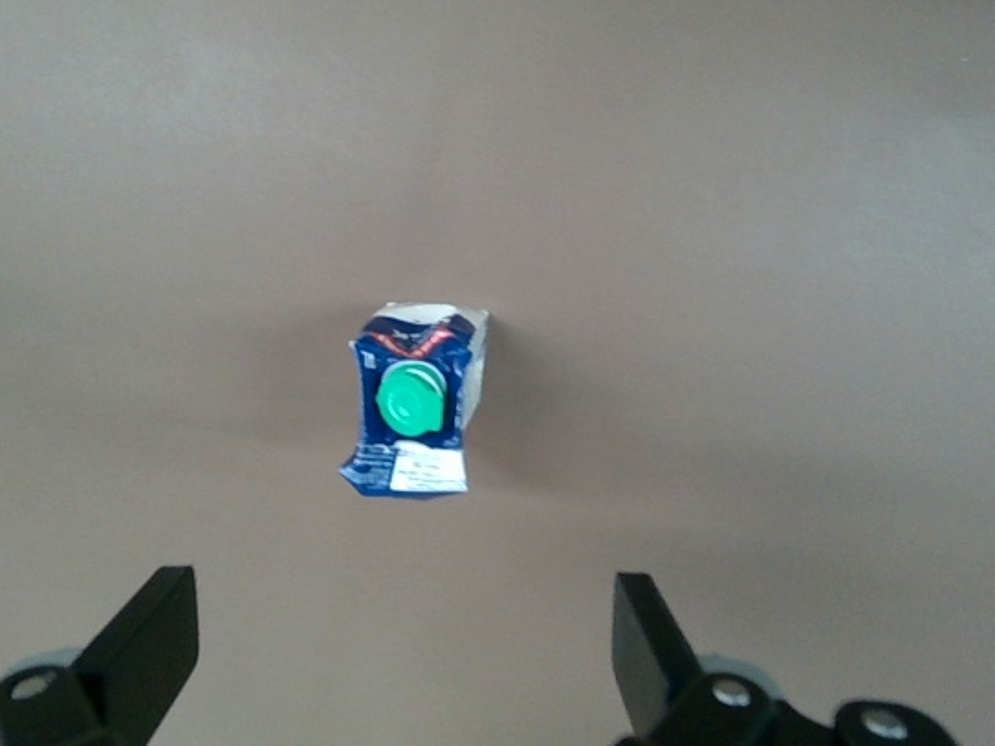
### Left/right offset of the green cap with respect to the end effector? Answer in inches. Tell me briefly.
Around 0.4 inches left.

### Tell me the up/down offset of the green cap relative to the end effector's line of sight in the wrist image. Answer in inches. Tell me briefly.
Jog 0.4 inches up.

### What's the approach distance from the fingertips to the green cap? Answer in inches. Tell me briefly.
The green cap is 6.7 inches ahead.

